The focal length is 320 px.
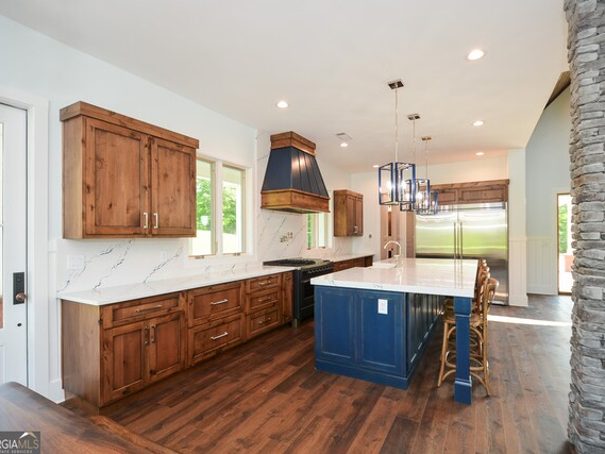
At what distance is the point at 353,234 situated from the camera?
764 centimetres

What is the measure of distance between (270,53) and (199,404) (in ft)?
9.89

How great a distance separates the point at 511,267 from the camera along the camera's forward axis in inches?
237

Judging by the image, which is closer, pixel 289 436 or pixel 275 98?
pixel 289 436

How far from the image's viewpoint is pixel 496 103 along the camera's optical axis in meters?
3.90

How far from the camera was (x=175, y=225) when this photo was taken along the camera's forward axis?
333cm

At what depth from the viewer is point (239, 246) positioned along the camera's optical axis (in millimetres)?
4825

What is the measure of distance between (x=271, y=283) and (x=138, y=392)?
6.31 feet

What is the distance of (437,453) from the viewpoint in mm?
1999

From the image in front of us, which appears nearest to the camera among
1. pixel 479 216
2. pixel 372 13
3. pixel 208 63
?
pixel 372 13

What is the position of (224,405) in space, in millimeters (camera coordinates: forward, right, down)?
(2595, -614, 1418)

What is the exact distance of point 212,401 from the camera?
2.66 metres

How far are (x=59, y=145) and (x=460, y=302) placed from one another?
357 centimetres

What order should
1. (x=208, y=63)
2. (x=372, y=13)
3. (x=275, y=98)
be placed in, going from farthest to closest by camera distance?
1. (x=275, y=98)
2. (x=208, y=63)
3. (x=372, y=13)

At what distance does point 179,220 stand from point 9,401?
240 centimetres

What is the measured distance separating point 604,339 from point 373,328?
1578mm

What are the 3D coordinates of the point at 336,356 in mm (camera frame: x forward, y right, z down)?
(3131, 332, 1257)

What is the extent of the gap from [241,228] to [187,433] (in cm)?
299

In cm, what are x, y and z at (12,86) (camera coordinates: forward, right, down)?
(248, -215, -104)

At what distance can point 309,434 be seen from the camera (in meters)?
2.22

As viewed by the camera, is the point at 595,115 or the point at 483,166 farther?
the point at 483,166

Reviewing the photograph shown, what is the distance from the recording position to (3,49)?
2448mm

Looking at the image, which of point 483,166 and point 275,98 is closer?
point 275,98
